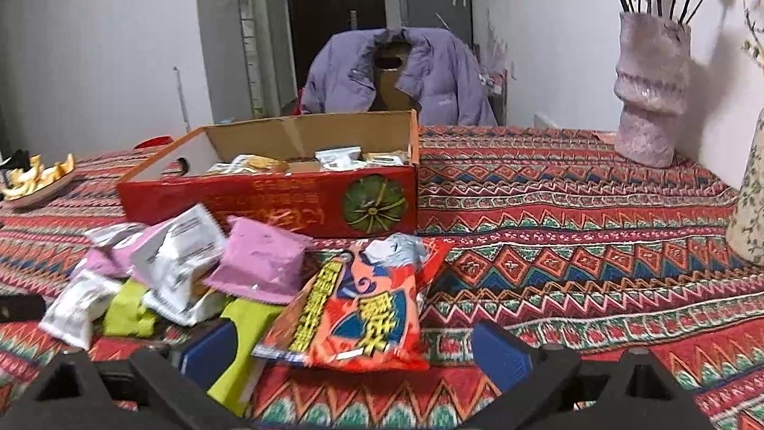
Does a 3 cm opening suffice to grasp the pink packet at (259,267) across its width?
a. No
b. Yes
a
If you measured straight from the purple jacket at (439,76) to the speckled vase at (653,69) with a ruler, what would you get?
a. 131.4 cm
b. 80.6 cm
b
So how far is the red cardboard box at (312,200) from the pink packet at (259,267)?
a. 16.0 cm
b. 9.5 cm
b
